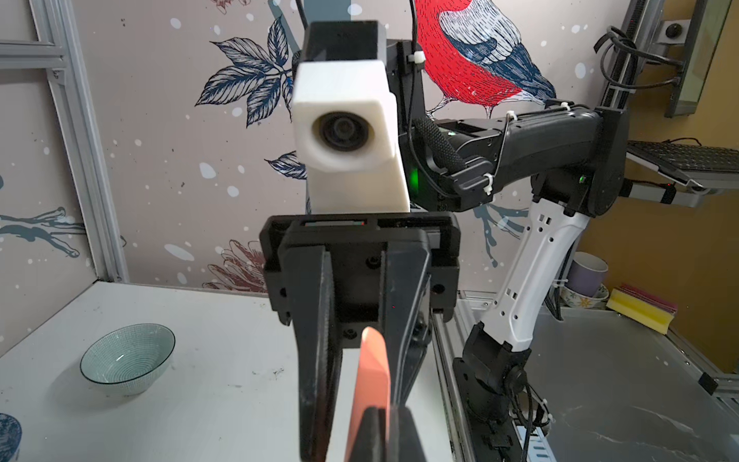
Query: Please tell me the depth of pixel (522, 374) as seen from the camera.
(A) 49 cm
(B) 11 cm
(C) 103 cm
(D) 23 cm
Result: A
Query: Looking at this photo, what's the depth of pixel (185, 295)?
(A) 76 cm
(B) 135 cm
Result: A
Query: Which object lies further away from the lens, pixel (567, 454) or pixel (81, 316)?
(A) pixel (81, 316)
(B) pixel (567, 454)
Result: A
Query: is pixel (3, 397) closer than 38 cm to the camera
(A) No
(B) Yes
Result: A
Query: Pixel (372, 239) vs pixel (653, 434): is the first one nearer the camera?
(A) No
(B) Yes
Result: B
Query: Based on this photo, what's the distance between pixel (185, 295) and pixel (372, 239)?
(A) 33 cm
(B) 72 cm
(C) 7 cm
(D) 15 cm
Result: B
